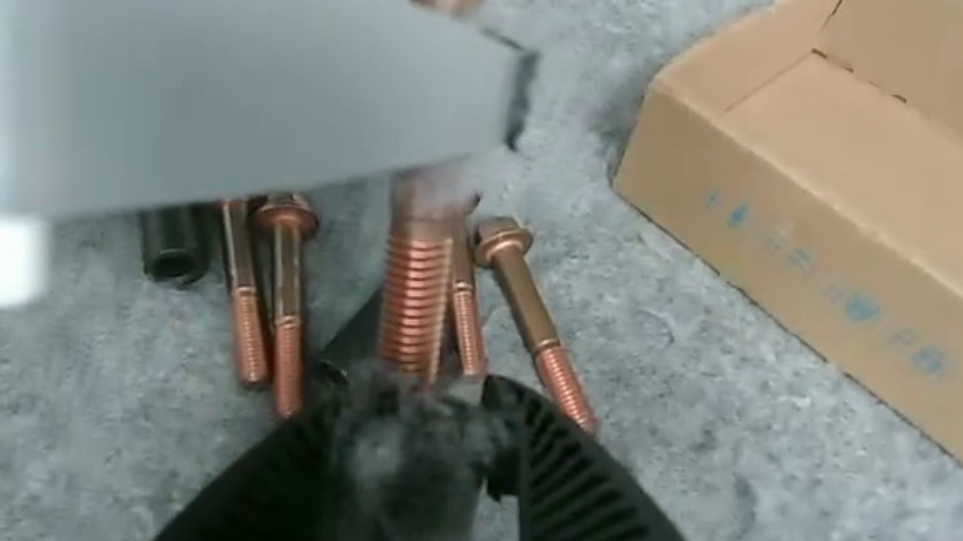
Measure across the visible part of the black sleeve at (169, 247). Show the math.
True size ≈ 2.1 cm
Endpoints: (142, 250), (212, 243)
Size in the image = √((212 − 142)² + (250 − 243)²) = 70 px
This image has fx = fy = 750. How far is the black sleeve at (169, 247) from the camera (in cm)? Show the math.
Depth = focal length × true size ÷ size in the image = 750 × 2.1 ÷ 70 = 22.5 cm
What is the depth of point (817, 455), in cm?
21.9
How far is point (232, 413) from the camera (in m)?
0.21
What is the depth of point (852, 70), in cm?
34.1
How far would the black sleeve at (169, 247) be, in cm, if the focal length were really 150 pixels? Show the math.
Depth = focal length × true size ÷ size in the image = 150 × 2.1 ÷ 70 = 4.5 cm
